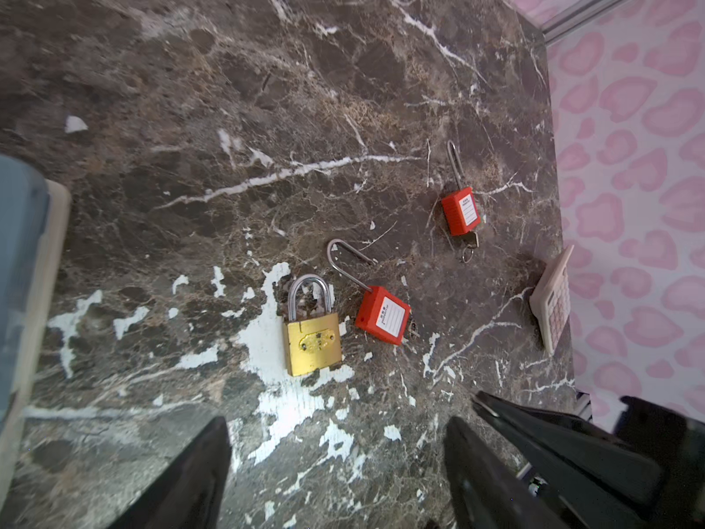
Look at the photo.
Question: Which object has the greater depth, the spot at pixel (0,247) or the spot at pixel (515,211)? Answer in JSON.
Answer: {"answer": "spot at pixel (515,211)"}

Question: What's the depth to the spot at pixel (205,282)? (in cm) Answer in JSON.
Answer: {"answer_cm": 20.0}

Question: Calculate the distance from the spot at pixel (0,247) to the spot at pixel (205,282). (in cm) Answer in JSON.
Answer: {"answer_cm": 10.5}

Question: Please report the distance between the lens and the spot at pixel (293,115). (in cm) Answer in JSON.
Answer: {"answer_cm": 25.1}

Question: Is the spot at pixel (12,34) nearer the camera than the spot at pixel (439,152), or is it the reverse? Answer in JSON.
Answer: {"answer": "spot at pixel (12,34)"}

